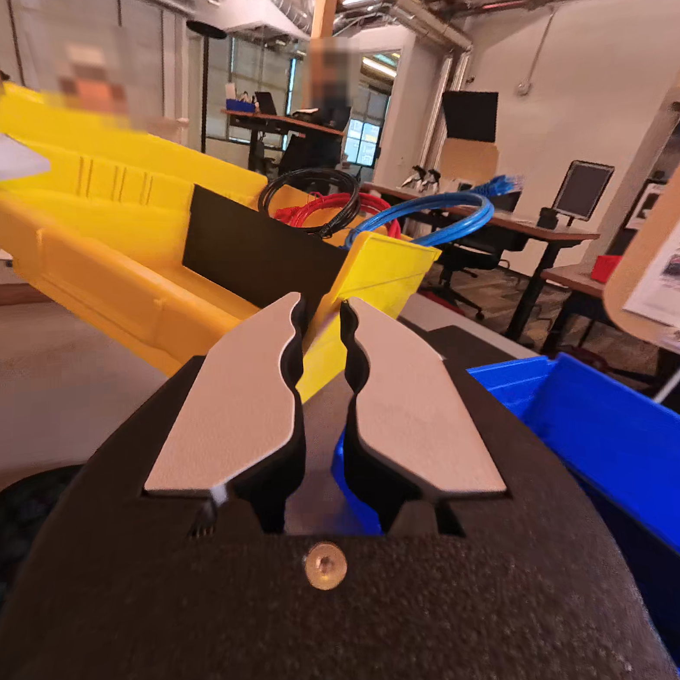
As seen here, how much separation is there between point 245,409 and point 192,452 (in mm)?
14

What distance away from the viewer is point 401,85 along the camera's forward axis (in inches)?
179.47

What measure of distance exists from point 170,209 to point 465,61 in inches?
220.76

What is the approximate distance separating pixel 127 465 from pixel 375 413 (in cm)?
5.1

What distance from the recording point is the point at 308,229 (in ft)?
0.915

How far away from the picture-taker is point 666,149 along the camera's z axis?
478.8cm

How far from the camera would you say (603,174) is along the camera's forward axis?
207.0cm

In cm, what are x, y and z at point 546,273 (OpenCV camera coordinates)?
(90.3, -30.1, 156.2)

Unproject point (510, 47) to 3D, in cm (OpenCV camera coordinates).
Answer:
(205.0, -355.2, 412.5)

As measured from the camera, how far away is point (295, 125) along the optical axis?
298.0 cm

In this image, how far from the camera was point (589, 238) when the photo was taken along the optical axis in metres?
1.866

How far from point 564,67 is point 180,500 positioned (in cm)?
542.0

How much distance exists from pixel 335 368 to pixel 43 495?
212mm

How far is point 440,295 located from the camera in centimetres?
278.7

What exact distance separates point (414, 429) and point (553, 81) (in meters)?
5.384

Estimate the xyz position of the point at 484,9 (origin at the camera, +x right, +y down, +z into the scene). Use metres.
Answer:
(1.692, -3.904, 3.972)

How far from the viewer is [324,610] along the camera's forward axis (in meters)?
0.047

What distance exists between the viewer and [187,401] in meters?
0.081
